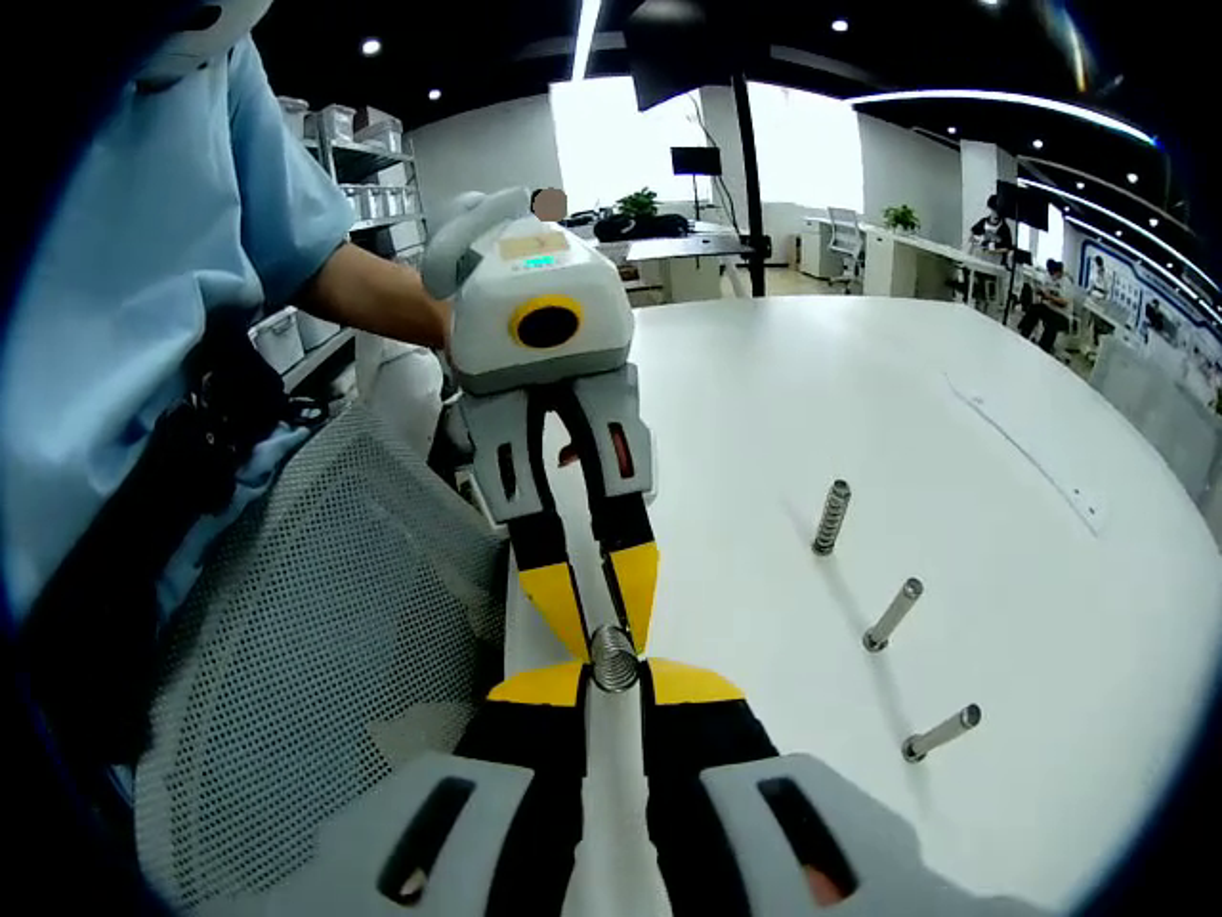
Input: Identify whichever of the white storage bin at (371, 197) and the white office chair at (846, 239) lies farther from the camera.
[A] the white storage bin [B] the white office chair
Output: B
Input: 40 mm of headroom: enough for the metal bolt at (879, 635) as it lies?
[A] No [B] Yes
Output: A
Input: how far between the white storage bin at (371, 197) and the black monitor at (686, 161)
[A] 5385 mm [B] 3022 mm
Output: B
